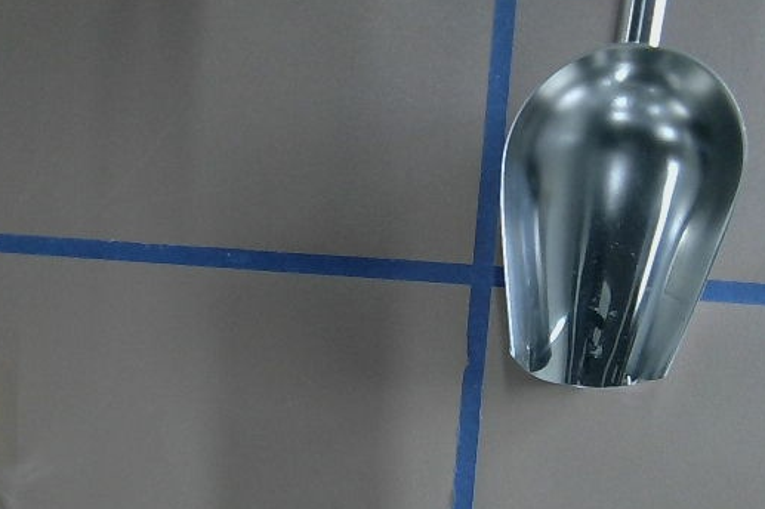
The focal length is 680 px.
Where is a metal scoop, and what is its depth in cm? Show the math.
Location: (620, 233)
Opposite edges: (500, 184), (737, 184)
Size in the image = 737 - 500 = 237 px
Actual size: about 9.7 cm
Depth = focal length * actual size / size in the image = 680 * 9.7 / 237 = 27.8 cm
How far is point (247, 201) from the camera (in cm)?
34.3
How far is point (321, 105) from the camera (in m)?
0.337
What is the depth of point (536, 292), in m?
0.310
